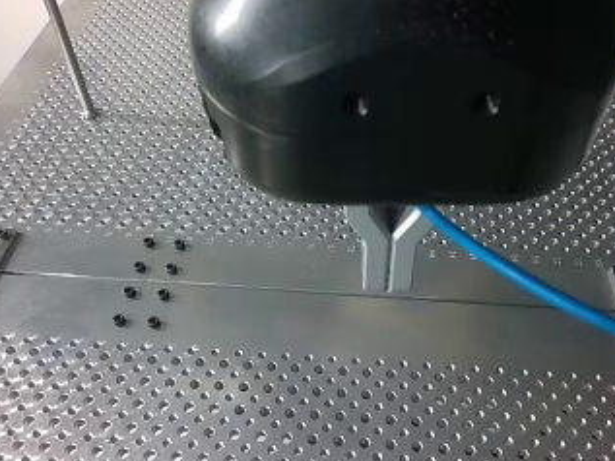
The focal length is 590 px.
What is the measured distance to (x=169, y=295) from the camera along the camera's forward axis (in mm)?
545

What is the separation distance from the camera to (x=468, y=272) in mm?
553

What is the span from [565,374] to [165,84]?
0.576 m

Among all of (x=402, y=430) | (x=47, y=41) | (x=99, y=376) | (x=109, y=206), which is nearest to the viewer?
(x=402, y=430)

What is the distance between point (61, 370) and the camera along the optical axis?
49.6 centimetres

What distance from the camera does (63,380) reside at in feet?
1.606

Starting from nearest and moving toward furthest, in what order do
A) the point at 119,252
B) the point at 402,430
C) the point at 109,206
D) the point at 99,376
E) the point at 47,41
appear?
1. the point at 402,430
2. the point at 99,376
3. the point at 119,252
4. the point at 109,206
5. the point at 47,41

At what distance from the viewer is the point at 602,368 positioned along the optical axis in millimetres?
480

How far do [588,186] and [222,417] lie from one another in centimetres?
44.9

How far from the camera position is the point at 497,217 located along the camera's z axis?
598mm

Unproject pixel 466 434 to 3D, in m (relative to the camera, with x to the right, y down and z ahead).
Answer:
(0.123, 0.159, 0.446)

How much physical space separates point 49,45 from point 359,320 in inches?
23.67

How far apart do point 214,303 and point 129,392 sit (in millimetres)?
104

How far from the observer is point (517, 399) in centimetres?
46.4

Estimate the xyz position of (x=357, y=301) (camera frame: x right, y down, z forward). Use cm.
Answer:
(4.6, 6.5, 53.4)

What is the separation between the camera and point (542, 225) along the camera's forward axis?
23.20 inches

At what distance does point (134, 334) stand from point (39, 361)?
7.7cm

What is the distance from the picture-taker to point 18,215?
0.617 metres

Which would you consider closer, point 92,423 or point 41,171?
point 92,423

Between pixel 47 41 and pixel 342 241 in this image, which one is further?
pixel 47 41

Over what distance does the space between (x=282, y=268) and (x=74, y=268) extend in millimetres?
194

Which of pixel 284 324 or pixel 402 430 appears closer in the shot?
pixel 402 430

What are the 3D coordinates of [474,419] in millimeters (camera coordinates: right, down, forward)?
(131, 149, 454)
